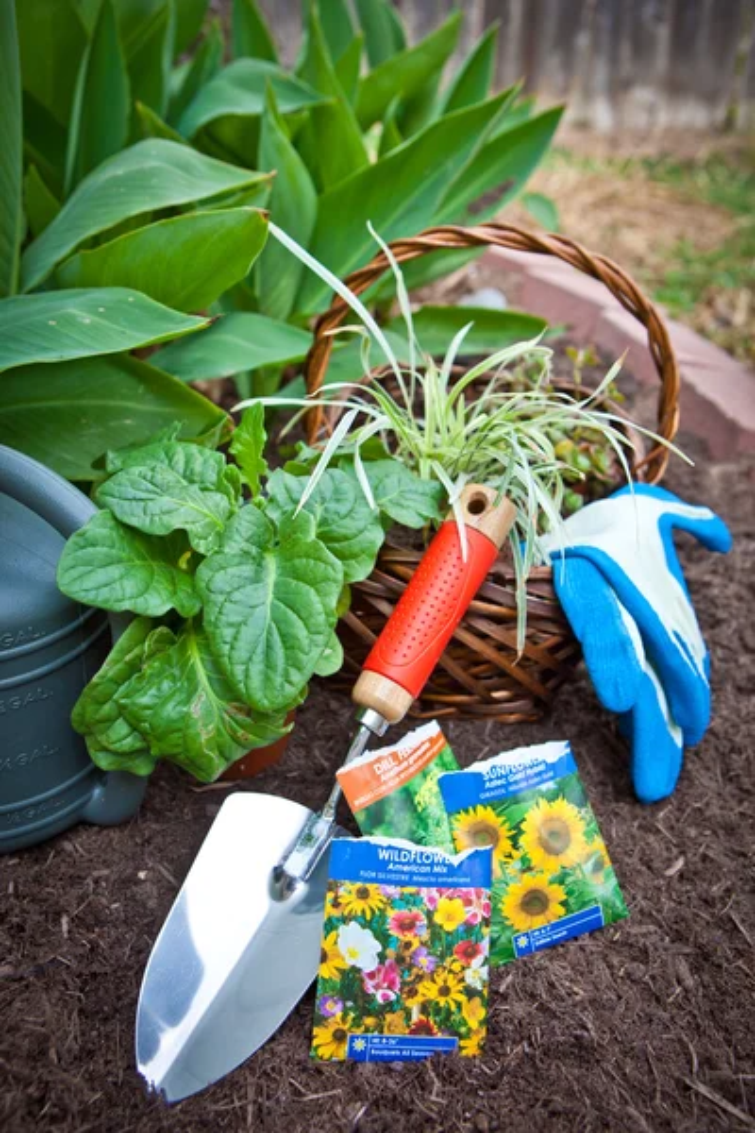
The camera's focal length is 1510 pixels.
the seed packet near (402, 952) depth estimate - 31.2 inches.
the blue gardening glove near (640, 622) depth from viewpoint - 35.2 inches.
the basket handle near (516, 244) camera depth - 36.8 inches.
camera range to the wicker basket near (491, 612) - 34.8 inches.
